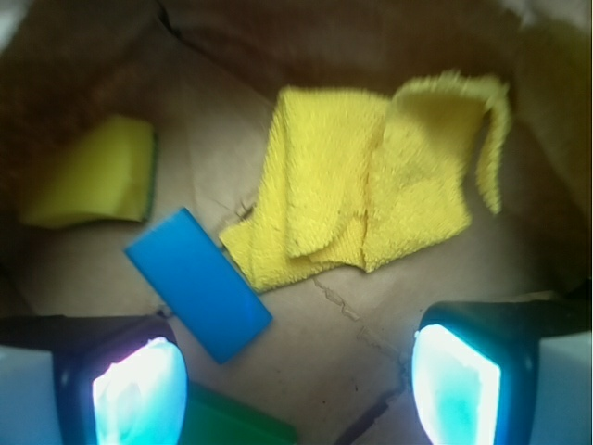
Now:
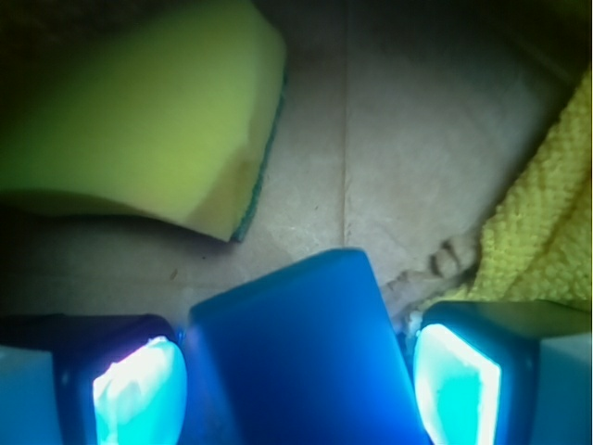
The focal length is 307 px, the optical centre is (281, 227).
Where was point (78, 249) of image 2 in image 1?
[72, 242]
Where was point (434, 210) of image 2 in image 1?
[234, 186]
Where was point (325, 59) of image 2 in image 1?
[175, 122]
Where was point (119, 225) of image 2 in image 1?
[90, 226]
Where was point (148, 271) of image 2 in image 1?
[108, 244]
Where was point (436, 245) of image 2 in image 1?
[237, 201]
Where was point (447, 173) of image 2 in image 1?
[239, 167]
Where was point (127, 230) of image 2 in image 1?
[94, 227]
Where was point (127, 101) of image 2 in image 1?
[81, 171]
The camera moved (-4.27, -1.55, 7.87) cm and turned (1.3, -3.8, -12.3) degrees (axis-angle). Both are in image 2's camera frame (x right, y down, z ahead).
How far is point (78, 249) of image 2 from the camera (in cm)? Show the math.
Same point in image 1: (72, 242)
Lens distortion: too large to triangulate
Depth by eye: about 7.2 cm
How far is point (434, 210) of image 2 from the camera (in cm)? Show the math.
Same point in image 1: (234, 186)
Lens distortion: small
Corrected for the turn = (234, 186) rotated by (-1.3, 3.8, 12.3) degrees = (264, 186)
Disparity in x = 264 - 434 = -170 px
Pixels from centre = 264 - 281 = -17 px
Depth = (focal length * move right - pixels from centre * move ahead) / disparity = (307 * (-4.27) - (-17) * 7.87) / (-170) = (-1310.89 - (-133.79)) / (-170) = -1177.1 / (-170) = 6.9 cm
